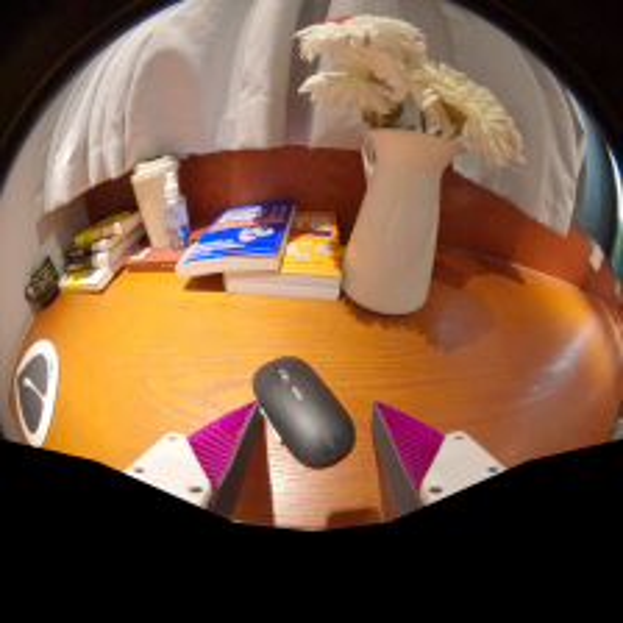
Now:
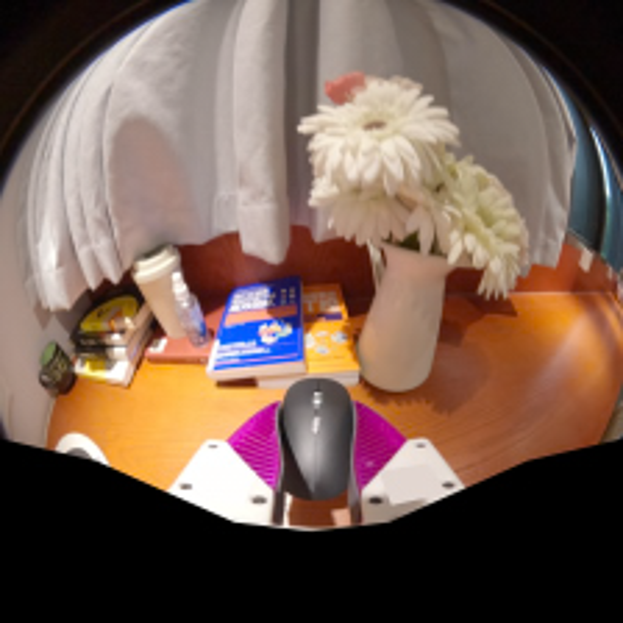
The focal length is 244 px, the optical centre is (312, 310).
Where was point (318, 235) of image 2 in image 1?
[312, 140]
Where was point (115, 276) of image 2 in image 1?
[115, 174]
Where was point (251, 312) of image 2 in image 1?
[237, 222]
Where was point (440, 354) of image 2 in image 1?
[439, 291]
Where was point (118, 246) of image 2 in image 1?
[125, 146]
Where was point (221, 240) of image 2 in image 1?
[222, 158]
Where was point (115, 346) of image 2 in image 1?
[100, 251]
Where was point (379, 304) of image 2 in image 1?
[368, 202]
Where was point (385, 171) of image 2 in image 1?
[349, 35]
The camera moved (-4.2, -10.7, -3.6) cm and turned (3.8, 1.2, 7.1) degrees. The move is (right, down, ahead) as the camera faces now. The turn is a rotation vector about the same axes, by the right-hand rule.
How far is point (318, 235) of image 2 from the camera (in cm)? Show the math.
Same point in image 1: (312, 140)
Lens distortion: too large to triangulate
Estimated depth ~ 32.3 cm
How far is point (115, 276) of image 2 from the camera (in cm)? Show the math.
Same point in image 1: (115, 174)
Lens distortion: too large to triangulate
Estimated depth ~ 26.2 cm
